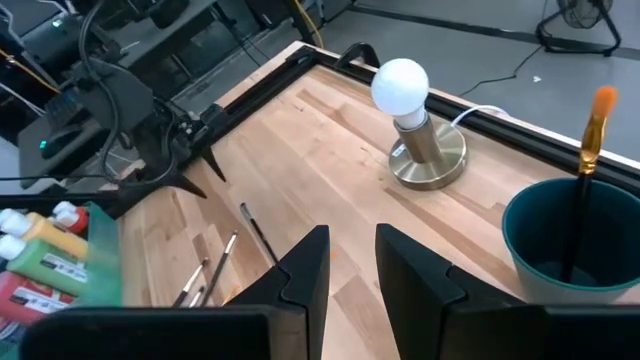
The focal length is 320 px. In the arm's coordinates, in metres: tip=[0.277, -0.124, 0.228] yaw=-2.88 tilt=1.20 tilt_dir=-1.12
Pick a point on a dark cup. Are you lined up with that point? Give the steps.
Dark cup: pixel (565, 249)
Going straight down, the gripper lands: below the image
Error right in the image ≈ 0.101 m
Error up in the image ≈ 0.069 m
Image right, in the arm's axes = (cos(yaw), sin(yaw)) = (cos(-2.88), sin(-2.88)) = (-0.966, -0.259)
Image up, in the arm's axes = (-sin(yaw), cos(yaw)) = (0.259, -0.966)
Move = error right × image right + error up × image up = 0.101 × (-0.966, -0.259) + 0.069 × (0.259, -0.966) = (-0.080, -0.093) m
Target = tip + move = (0.277, -0.124) + (-0.080, -0.093) = (0.197, -0.217) m
Distance to move = √((-0.080)² + (-0.093)²) = 0.123 m
Lined up (within 0.02 m)? 0.123 ≥ 0.02, so no
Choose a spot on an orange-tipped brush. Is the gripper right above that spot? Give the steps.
Orange-tipped brush: pixel (592, 130)
Going straight down, the gripper lands: below the image
Error right in the image ≈ 0.129 m
Error up in the image ≈ 0.101 m
Image right, in the arm's axes = (cos(yaw), sin(yaw)) = (cos(-2.88), sin(-2.88)) = (-0.966, -0.259)
Image up, in the arm's axes = (-sin(yaw), cos(yaw)) = (0.259, -0.966)
Move = error right × image right + error up × image up = 0.129 × (-0.966, -0.259) + 0.101 × (0.259, -0.966) = (-0.098, -0.131) m
Target = tip + move = (0.277, -0.124) + (-0.098, -0.131) = (0.179, -0.255) m
Distance to move = √((-0.098)² + (-0.131)²) = 0.164 m
Lined up (within 0.02 m)? 0.164 ≥ 0.02, so no
